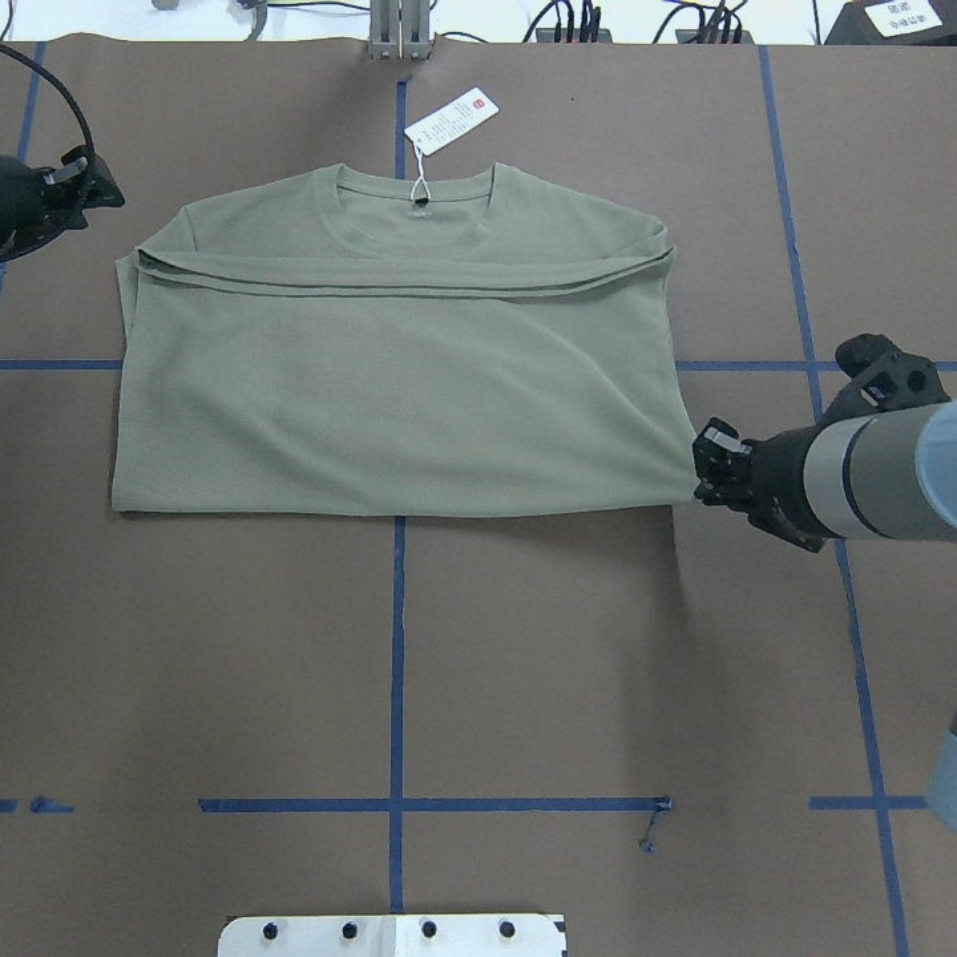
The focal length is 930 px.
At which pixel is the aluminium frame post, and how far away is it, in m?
(399, 29), 0.992 m
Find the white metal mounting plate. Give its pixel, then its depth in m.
(469, 935), 0.709 m
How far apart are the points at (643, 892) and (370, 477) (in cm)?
41.2
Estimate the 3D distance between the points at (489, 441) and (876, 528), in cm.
38.1
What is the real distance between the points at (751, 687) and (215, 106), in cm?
80.2
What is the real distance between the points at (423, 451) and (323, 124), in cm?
39.8
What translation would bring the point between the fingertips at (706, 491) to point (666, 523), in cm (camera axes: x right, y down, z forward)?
-1.5, 3.0, 7.2
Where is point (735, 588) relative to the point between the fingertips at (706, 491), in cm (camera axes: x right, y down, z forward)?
4.0, 8.7, 4.7
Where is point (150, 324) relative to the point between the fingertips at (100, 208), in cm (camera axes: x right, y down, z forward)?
2.5, 9.2, 6.6
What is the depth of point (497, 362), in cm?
87.5
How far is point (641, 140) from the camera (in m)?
0.994
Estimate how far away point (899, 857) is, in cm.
74.9
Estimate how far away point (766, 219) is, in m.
0.970
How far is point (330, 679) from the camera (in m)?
0.792
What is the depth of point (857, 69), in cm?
103.1
